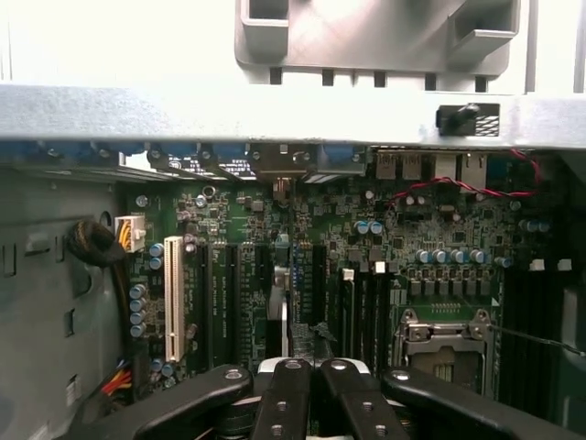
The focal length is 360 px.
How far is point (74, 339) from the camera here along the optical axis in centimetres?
20.3

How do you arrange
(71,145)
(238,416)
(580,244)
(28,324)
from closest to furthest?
(238,416) → (71,145) → (28,324) → (580,244)

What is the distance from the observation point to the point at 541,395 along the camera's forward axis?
273mm

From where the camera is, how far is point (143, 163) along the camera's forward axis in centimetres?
16.8

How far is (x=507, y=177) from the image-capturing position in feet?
0.854

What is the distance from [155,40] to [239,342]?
228mm

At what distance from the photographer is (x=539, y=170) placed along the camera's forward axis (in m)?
0.239

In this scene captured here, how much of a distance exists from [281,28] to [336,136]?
161 mm

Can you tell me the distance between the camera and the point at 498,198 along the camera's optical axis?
0.862ft

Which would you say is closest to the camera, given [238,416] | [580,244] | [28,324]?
[238,416]

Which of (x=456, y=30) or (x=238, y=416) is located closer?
(x=238, y=416)

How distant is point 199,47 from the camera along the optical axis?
0.262m

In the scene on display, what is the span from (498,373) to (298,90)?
274 mm

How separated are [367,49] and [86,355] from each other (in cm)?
28.2

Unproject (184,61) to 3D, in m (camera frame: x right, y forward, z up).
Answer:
(-0.079, 0.262, 0.119)

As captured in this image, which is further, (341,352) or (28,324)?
(341,352)

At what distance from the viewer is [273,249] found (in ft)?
0.846

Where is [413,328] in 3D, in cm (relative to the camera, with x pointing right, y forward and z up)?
(8.9, 26.2, -7.6)

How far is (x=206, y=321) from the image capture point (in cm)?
26.0

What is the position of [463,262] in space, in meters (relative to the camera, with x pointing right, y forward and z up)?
(0.126, 0.264, -0.028)

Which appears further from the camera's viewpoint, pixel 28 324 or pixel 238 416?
pixel 28 324

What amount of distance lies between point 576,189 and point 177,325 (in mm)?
301

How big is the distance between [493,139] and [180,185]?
0.660ft
